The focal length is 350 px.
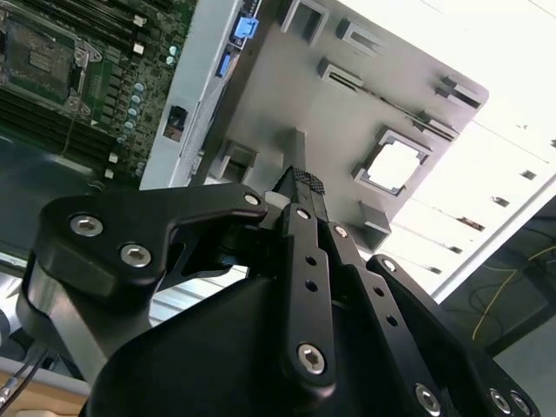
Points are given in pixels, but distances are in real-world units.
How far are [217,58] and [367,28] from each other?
0.620ft

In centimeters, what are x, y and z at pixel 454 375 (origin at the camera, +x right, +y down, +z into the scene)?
(4.7, 4.5, 9.0)

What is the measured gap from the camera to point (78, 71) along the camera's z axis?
1.050ft

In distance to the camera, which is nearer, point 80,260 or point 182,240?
point 80,260

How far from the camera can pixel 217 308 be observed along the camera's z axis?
76 millimetres

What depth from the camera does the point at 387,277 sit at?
116 mm

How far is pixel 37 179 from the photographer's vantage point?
0.329 m

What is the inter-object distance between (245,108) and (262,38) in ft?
0.219

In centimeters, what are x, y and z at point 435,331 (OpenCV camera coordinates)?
(4.6, 3.7, 9.9)

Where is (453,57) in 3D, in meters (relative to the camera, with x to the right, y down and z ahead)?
(0.165, -0.139, 0.319)

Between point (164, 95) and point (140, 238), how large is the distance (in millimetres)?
288

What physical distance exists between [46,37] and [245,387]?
14.35 inches

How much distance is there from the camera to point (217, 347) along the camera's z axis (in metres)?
0.067

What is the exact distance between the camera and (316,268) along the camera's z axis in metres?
0.094

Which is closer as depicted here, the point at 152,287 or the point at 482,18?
the point at 152,287

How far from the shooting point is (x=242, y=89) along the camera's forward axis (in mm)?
333

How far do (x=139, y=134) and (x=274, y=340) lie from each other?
332mm

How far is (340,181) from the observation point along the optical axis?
38.4 cm

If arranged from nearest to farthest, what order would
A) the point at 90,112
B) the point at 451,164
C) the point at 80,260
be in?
1. the point at 80,260
2. the point at 90,112
3. the point at 451,164

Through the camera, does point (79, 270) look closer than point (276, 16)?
Yes

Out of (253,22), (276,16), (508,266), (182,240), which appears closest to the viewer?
(182,240)

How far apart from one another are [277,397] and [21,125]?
0.407 meters

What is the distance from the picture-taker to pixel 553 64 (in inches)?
12.59
